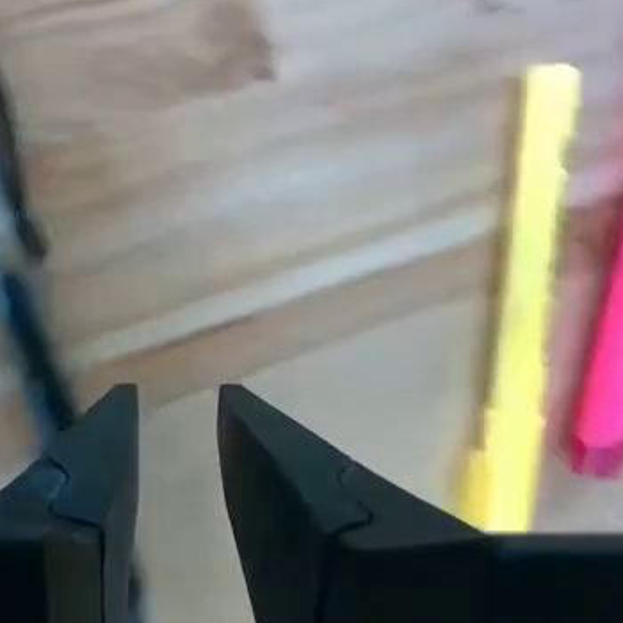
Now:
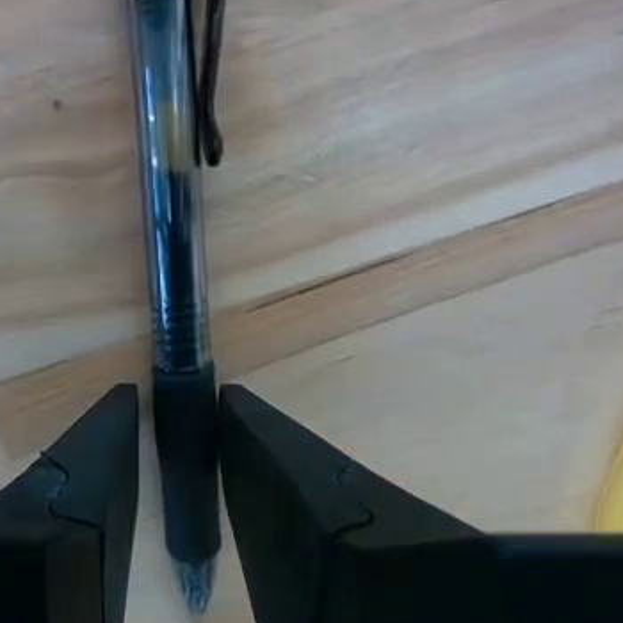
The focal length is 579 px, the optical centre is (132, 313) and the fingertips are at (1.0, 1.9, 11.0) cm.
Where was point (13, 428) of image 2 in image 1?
out of view
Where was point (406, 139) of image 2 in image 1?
[253, 215]
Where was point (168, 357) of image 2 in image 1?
[37, 412]
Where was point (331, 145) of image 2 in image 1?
[187, 219]
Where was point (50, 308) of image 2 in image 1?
out of view
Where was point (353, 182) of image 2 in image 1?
[207, 252]
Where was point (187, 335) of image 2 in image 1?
[52, 392]
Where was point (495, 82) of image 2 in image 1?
[327, 167]
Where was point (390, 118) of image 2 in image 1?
[237, 196]
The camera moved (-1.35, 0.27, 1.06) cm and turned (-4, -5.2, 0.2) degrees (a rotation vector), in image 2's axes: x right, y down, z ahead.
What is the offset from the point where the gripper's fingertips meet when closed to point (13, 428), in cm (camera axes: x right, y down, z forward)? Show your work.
Match in image 1: out of view, so can't triangulate
Depth by eye ~ 10.6 cm
Right of the camera = (x - centre x) * depth / focal length = (13 - 132) * 10.6 / 579 = -2.2 cm
Down from the camera = (y - centre y) * depth / focal length = (428 - 313) * 10.6 / 579 = 2.1 cm
Offset = (right, down, depth) - fingertips = (-2.2, 2.1, 10.6) - (1.0, 1.9, 11.0) = (-3.2, 0.2, -0.4) cm
Between the fingers? maybe
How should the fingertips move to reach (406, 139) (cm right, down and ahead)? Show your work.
Match in image 1: (253, 215)
Lens distortion: small
Corrected for the turn = (253, 215) rotated by (4, 5.2, -0.2) degrees = (311, 169)
Shift in x = 311 - 406 = -95 px
Pixels from centre = 311 - 132 = 179 px
Depth = (focal length * move right - pixels from centre * move ahead) / shift = (579 * (-1.35) - 179 * 1.06) / (-95) = (-781.65 - 189.74) / (-95) = -971.39 / (-95) = 10.2 cm
Right of the camera = (x - centre x) * depth / focal length = (406 - 132) * 10.2 / 579 = 4.8 cm
Down from the camera = (y - centre y) * depth / focal length = (139 - 313) * 10.2 / 579 = -3.1 cm
Offset = (right, down, depth) - fingertips = (4.8, -3.1, 10.2) - (1.0, 1.9, 11.0) = (3.8, -5.0, -0.8) cm
Between the fingers? no
